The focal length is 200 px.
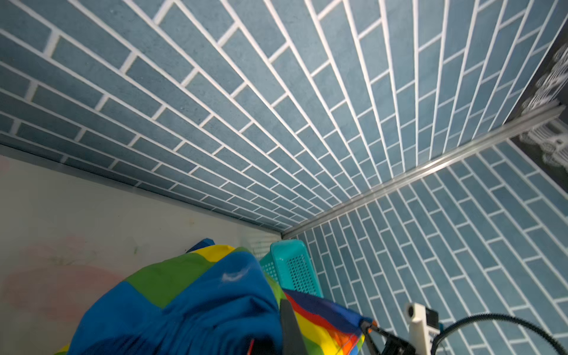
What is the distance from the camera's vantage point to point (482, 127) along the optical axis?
0.60 meters

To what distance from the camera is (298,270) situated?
0.79 m

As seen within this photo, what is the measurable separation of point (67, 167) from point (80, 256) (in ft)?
0.51

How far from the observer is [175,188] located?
1.656ft

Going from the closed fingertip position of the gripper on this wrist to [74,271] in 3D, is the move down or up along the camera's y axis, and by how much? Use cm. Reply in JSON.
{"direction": "down", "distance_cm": 6.4}

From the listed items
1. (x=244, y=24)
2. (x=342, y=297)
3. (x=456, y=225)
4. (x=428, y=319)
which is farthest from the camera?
(x=342, y=297)

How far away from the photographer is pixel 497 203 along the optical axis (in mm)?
605

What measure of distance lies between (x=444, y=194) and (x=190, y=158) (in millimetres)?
806

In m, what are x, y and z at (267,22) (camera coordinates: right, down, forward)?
(-0.012, -0.207, 0.260)

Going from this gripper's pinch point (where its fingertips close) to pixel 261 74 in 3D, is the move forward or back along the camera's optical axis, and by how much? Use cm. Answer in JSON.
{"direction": "forward", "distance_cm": 22.1}

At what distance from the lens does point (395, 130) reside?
1.684ft

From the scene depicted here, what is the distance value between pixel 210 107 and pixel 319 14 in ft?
0.69

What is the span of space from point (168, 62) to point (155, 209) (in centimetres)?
31.1

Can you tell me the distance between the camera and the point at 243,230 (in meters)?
0.71

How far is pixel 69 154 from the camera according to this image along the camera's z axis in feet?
1.19

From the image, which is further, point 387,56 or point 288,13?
point 387,56

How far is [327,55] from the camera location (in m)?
0.31

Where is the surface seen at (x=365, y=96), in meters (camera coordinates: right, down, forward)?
(0.176, -0.178, 0.395)

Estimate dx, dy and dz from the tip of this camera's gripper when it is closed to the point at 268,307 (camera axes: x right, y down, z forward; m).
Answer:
(-0.003, 0.003, 0.006)

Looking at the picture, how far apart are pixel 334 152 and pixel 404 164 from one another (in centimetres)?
32.4

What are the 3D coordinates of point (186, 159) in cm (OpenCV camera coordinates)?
(-19.8, -6.6, 43.3)

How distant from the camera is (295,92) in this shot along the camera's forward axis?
0.36 metres

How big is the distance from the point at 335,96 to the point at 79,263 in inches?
20.28

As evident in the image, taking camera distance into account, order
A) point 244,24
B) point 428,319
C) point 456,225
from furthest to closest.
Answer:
point 456,225
point 428,319
point 244,24

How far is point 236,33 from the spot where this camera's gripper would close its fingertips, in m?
0.30

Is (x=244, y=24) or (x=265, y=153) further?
(x=265, y=153)

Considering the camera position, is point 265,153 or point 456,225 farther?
point 456,225
